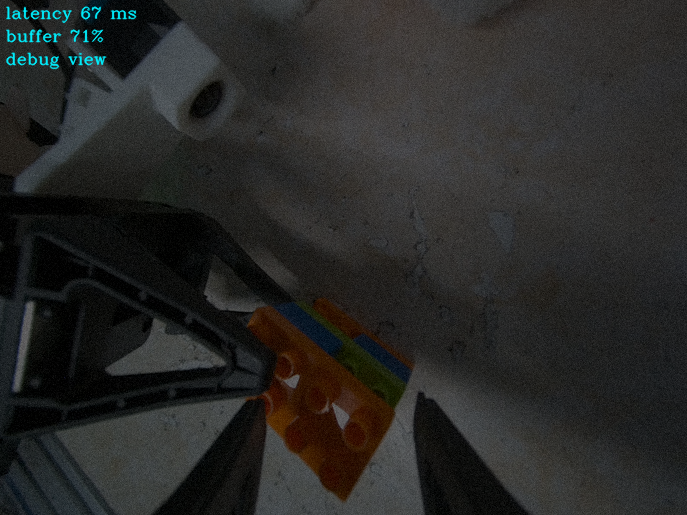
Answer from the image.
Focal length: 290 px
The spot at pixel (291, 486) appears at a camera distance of 0.178 meters.
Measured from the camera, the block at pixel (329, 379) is 0.099 meters away.
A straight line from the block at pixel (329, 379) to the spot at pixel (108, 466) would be 0.258 meters long.
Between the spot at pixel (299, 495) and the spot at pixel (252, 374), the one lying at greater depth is the spot at pixel (299, 495).
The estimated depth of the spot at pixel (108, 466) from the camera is 0.229 meters.
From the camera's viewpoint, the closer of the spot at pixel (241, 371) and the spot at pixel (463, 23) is the spot at pixel (241, 371).
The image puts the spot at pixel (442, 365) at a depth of 0.155 meters.
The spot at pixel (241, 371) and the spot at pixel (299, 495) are 0.130 meters apart.
